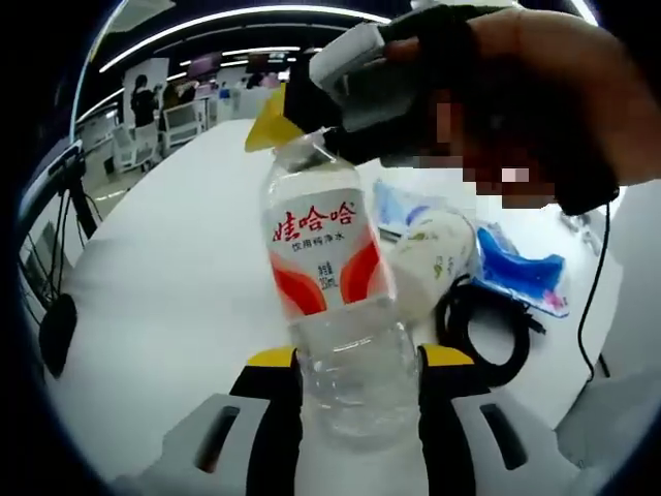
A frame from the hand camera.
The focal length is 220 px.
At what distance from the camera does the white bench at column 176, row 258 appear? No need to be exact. 17 cm
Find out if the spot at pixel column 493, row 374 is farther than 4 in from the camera Yes
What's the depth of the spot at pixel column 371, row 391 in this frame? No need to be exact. 9 cm
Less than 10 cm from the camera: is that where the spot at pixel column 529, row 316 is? No
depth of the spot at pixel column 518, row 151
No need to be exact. 7 cm
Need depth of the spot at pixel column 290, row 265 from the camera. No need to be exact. 10 cm
